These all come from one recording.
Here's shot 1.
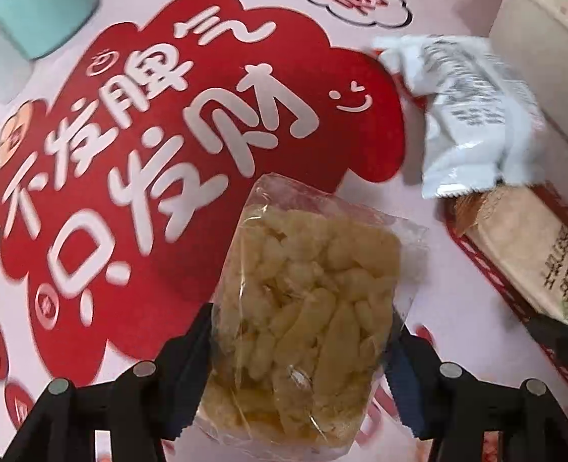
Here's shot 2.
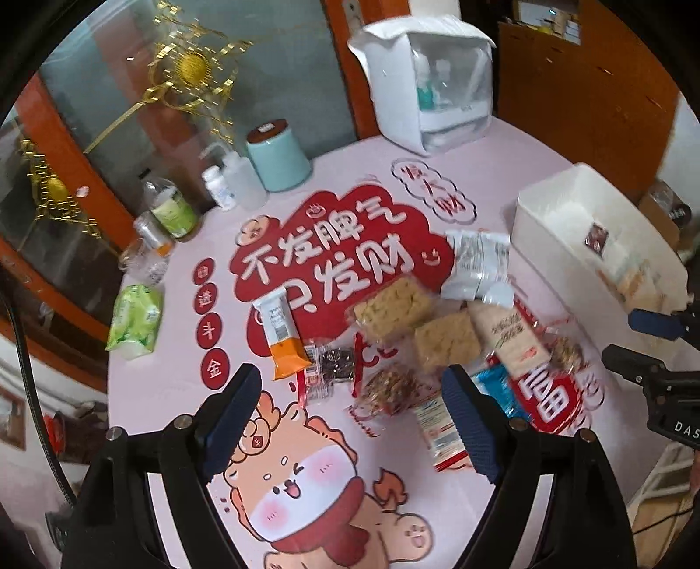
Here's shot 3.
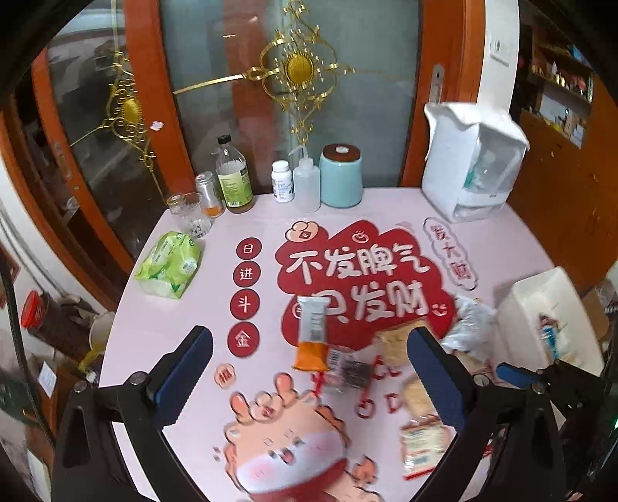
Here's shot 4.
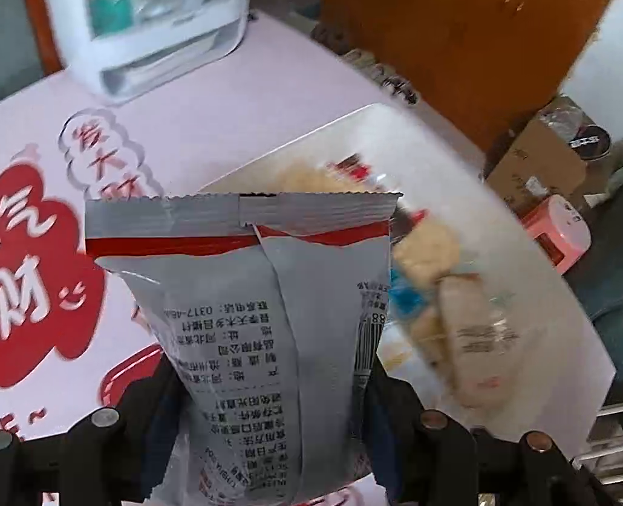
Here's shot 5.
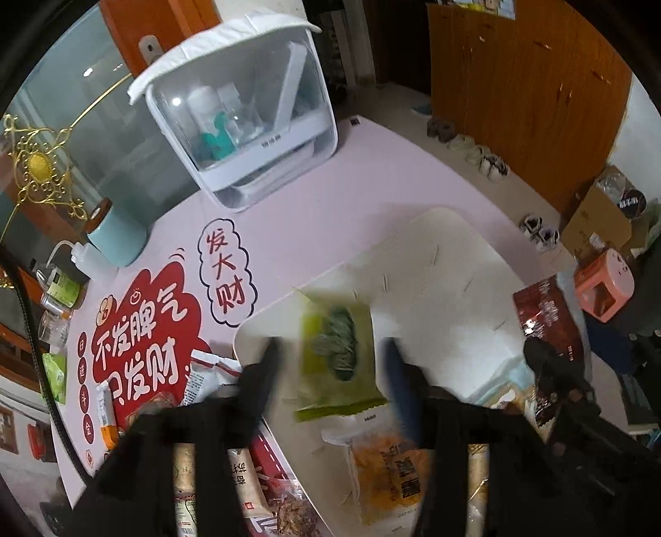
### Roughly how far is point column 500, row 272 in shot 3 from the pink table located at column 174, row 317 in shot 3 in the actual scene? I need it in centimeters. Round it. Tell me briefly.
It comes to 71 centimeters.

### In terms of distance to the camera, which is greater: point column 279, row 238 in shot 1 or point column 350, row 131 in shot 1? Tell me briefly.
Point column 350, row 131 in shot 1 is further.

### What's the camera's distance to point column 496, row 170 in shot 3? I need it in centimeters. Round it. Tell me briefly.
The camera is 43 centimeters from point column 496, row 170 in shot 3.

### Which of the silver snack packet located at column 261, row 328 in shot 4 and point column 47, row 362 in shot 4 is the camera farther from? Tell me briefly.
It's point column 47, row 362 in shot 4.

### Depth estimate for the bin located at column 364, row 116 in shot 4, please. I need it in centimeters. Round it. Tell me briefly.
The depth is 38 centimeters.

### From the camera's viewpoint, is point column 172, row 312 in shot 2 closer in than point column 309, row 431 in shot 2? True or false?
false

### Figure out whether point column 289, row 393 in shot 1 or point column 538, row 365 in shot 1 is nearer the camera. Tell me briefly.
It's point column 289, row 393 in shot 1.

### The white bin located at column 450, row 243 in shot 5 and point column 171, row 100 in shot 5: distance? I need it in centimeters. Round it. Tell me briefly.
Around 40 centimeters, point to point.

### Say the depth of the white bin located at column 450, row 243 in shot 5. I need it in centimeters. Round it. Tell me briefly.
About 25 centimeters from the camera.

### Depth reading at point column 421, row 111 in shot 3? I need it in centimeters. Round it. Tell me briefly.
Around 48 centimeters.

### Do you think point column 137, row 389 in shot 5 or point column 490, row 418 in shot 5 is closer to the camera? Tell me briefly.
The closer one is point column 490, row 418 in shot 5.

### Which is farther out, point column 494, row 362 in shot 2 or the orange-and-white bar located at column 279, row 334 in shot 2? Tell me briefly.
The orange-and-white bar located at column 279, row 334 in shot 2 is more distant.

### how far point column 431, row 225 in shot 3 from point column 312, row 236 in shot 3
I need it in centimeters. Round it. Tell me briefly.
Roughly 30 centimeters in a straight line.

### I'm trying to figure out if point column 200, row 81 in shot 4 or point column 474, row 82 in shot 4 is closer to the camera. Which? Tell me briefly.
Should be point column 200, row 81 in shot 4.

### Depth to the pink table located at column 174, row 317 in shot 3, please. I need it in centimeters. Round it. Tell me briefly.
Approximately 39 centimeters.

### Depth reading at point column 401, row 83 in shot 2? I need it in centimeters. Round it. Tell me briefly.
Maybe 36 centimeters.

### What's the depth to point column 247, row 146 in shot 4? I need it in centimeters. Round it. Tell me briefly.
It's roughly 43 centimeters from the lens.

